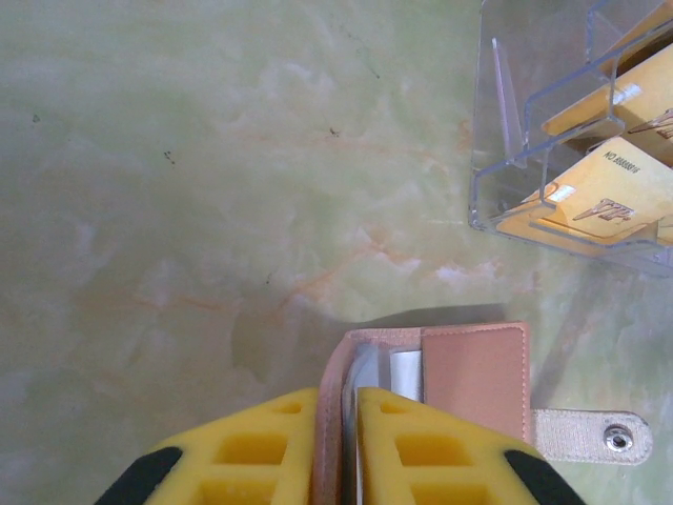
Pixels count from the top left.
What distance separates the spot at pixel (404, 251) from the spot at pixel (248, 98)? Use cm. roughly 7.4 cm
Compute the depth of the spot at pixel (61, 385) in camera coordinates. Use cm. 9.3 cm from the camera.
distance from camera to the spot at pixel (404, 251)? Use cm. Roughly 15.1 cm from the viewpoint.
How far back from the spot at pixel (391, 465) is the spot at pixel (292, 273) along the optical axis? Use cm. Approximately 6.7 cm.
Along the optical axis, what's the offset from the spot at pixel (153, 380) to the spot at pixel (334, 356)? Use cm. Around 2.5 cm deeper.
